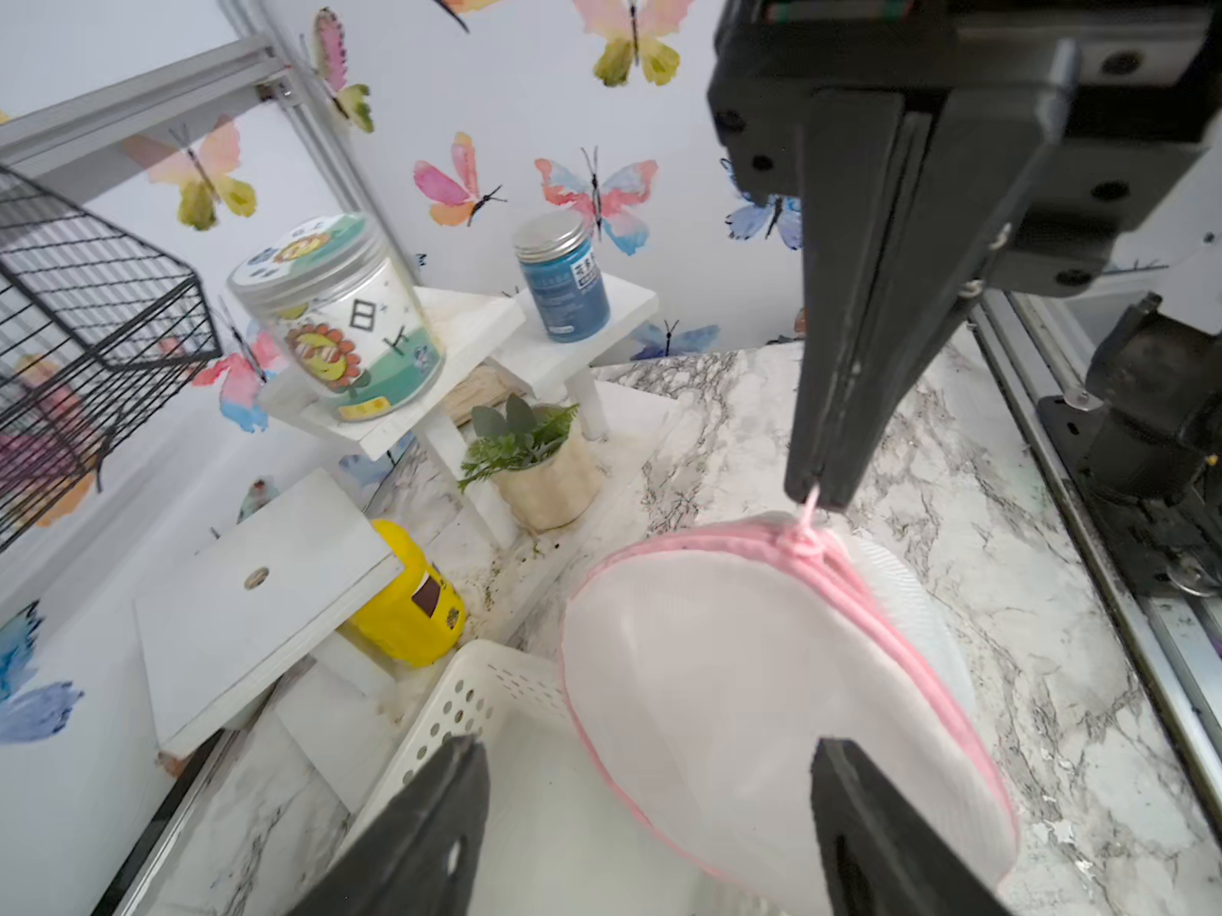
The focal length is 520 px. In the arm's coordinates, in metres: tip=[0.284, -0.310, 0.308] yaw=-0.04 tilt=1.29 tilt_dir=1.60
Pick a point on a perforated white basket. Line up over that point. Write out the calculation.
Perforated white basket: pixel (574, 861)
Spot straight below the gripper: below the image
Offset right in the image ≈ -0.119 m
Offset up in the image ≈ 0.047 m
Image right, in the arm's axes = (cos(yaw), sin(yaw)) = (cos(-0.04), sin(-0.04)) = (0.999, -0.040)
Image up, in the arm's axes = (-sin(yaw), cos(yaw)) = (0.040, 0.999)
Move = offset right * image right + offset up * image up = -0.119 * (0.999, -0.040) + 0.047 * (0.040, 0.999) = (-0.117, 0.052) m
New position = tip + move = (0.284, -0.310) + (-0.117, 0.052) = (0.167, -0.258) m
Length of the move = sqrt((-0.117)^2 + 0.052^2) = 0.128 m
Lined up before moving (within 0.02 m)? 0.128 >= 0.02, so no
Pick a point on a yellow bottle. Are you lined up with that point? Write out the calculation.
Yellow bottle: pixel (410, 621)
Spot straight below the gripper: below the image
Offset right in the image ≈ -0.243 m
Offset up in the image ≈ 0.185 m
Image right, in the arm's axes = (cos(yaw), sin(yaw)) = (cos(-0.04), sin(-0.04)) = (0.999, -0.040)
Image up, in the arm's axes = (-sin(yaw), cos(yaw)) = (0.040, 0.999)
Move = offset right * image right + offset up * image up = -0.243 * (0.999, -0.040) + 0.185 * (0.040, 0.999) = (-0.235, 0.195) m
New position = tip + move = (0.284, -0.310) + (-0.235, 0.195) = (0.049, -0.115) m
Length of the move = sqrt((-0.235)^2 + 0.195^2) = 0.305 m
Lined up (within 0.02 m)? 0.305 >= 0.02, so no
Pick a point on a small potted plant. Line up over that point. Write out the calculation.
Small potted plant: pixel (543, 471)
Spot straight below the gripper: below the image
Offset right in the image ≈ -0.142 m
Offset up in the image ≈ 0.306 m
Image right, in the arm's axes = (cos(yaw), sin(yaw)) = (cos(-0.04), sin(-0.04)) = (0.999, -0.040)
Image up, in the arm's axes = (-sin(yaw), cos(yaw)) = (0.040, 0.999)
Move = offset right * image right + offset up * image up = -0.142 * (0.999, -0.040) + 0.306 * (0.040, 0.999) = (-0.130, 0.311) m
New position = tip + move = (0.284, -0.310) + (-0.130, 0.311) = (0.154, 0.001) m
Length of the move = sqrt((-0.130)^2 + 0.311^2) = 0.337 m
Lined up before moving (within 0.02 m)? 0.337 >= 0.02, so no
